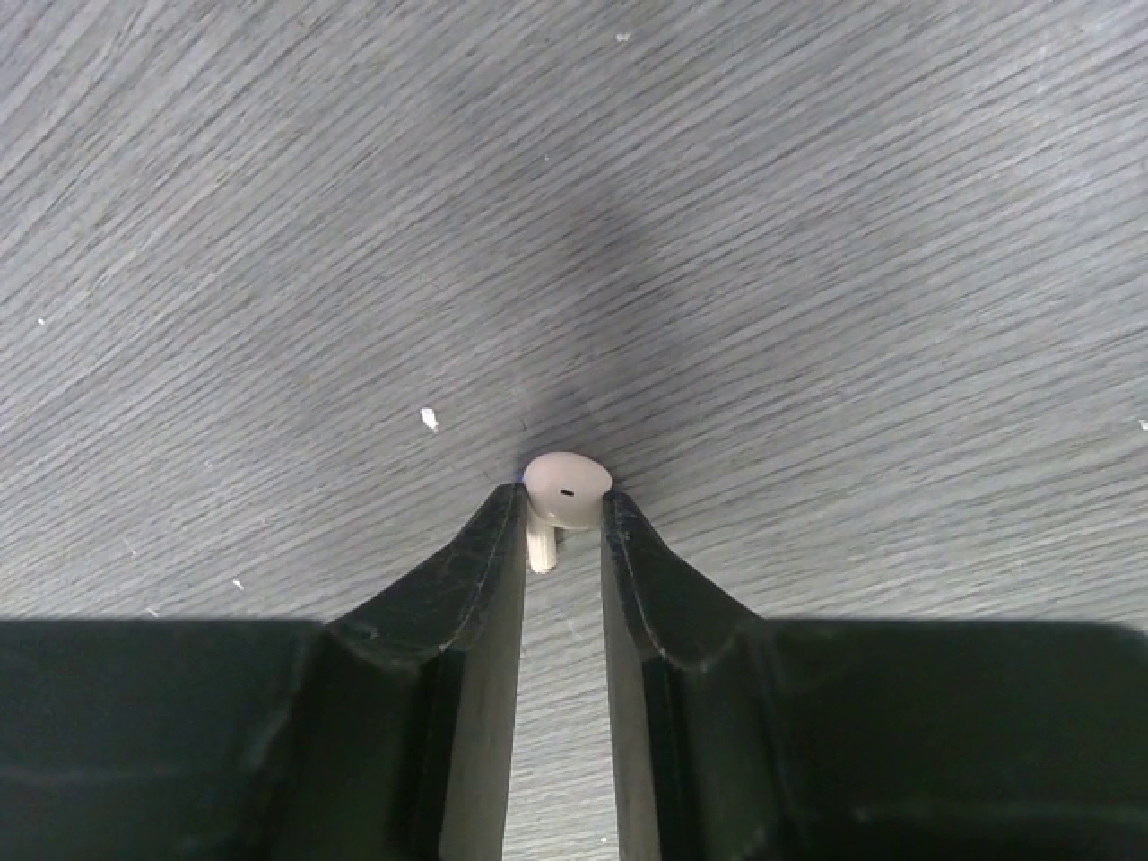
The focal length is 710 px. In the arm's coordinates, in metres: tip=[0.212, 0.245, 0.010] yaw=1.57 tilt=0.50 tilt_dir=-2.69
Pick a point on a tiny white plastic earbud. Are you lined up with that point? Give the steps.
Tiny white plastic earbud: pixel (567, 485)
Spot straight below the gripper: (563, 514)
Offset right in the picture: about 0.001 m
Offset up in the picture: about 0.007 m
Picture right, in the arm's axes = (cos(yaw), sin(yaw)) = (cos(1.57), sin(1.57)) = (0.001, 1.000)
Picture up, in the arm's axes = (-sin(yaw), cos(yaw)) = (-1.000, 0.001)
Move = offset right * picture right + offset up * picture up = 0.001 * (0.001, 1.000) + 0.007 * (-1.000, 0.001) = (-0.007, 0.001) m
Goal = tip + move = (0.212, 0.245) + (-0.007, 0.001) = (0.205, 0.246) m
Distance to move = sqrt((-0.007)^2 + 0.001^2) = 0.007 m
Lined up (within 0.02 m)? 0.007 < 0.02, so yes
